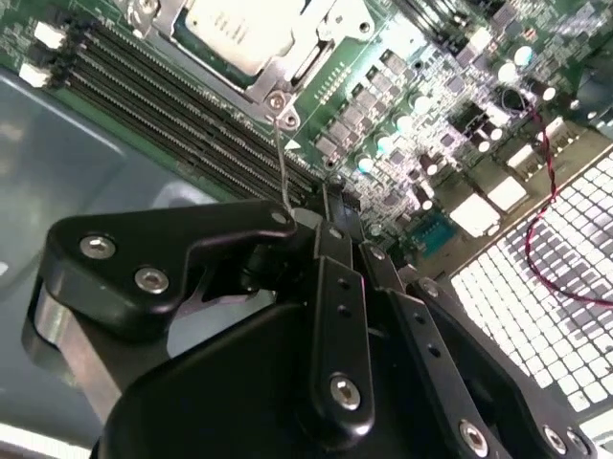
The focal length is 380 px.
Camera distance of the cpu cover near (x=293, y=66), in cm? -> 17.7 cm.
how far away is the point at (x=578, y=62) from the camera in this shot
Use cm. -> 18.4 cm.
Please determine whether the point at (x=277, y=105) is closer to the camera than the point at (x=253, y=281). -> No.
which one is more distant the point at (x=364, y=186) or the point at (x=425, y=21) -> The point at (x=364, y=186).
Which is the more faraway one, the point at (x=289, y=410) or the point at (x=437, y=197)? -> The point at (x=437, y=197).
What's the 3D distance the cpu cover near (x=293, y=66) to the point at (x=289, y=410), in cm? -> 15.5 cm.
